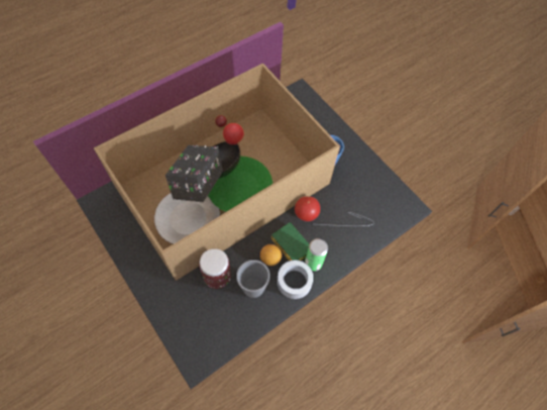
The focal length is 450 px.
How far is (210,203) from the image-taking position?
4.792 ft

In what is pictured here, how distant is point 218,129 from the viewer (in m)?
1.600

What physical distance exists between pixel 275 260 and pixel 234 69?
78.4 centimetres

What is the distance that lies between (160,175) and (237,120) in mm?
343

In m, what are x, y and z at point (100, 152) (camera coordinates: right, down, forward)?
(-0.511, -0.154, 1.325)

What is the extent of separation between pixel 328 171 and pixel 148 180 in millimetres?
602

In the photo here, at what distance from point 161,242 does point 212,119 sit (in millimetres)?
453

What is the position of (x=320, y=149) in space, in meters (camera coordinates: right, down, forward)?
(0.151, -0.177, 1.440)

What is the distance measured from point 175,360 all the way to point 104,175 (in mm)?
801

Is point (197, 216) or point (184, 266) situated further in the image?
point (197, 216)

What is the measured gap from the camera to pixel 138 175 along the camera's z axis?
1517 millimetres

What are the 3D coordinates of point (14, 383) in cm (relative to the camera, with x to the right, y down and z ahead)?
(-120.2, 82.6, 206.9)

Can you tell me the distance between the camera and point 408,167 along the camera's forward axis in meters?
2.697

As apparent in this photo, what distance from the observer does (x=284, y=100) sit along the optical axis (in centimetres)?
147.5

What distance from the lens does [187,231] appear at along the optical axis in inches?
55.98

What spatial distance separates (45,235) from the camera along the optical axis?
95.08 inches

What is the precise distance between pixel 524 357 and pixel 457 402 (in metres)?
0.425

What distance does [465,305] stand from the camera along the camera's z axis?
2310 millimetres

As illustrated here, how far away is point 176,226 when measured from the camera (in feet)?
4.688
